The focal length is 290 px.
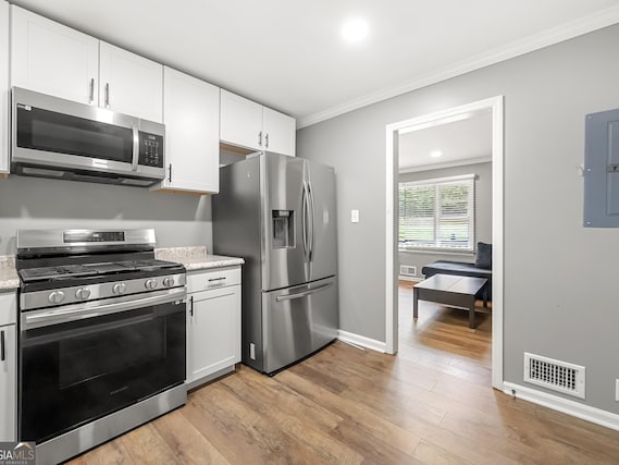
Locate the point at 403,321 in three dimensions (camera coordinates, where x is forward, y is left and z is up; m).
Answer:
(3.72, -1.21, -1.15)

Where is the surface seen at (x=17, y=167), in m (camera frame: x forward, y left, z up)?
(1.75, 1.73, 0.39)

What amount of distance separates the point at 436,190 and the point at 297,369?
5264 millimetres

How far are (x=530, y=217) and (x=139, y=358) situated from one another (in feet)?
8.95

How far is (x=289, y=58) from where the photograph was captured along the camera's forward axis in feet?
7.26

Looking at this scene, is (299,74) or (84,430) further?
(299,74)

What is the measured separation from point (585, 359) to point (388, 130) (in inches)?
88.0

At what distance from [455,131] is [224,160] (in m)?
3.20

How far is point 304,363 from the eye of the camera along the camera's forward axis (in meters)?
2.61

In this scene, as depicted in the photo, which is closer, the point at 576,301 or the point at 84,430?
the point at 84,430

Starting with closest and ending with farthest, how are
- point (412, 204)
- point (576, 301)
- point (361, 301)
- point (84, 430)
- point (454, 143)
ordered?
point (84, 430) < point (576, 301) < point (361, 301) < point (454, 143) < point (412, 204)

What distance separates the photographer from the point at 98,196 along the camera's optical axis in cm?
222

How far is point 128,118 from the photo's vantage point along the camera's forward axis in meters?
2.01

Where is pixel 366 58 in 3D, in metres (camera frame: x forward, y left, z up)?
(2.21, -0.44, 1.34)

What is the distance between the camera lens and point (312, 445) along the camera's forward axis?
1613 mm

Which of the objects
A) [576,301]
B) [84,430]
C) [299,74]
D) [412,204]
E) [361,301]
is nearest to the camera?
[84,430]

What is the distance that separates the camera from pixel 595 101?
1754mm

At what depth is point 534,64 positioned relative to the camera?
1.97 m

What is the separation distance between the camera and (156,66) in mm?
2200

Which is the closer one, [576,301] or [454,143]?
[576,301]

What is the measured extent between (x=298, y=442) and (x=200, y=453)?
53 cm

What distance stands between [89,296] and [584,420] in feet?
9.94

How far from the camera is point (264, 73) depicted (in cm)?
242
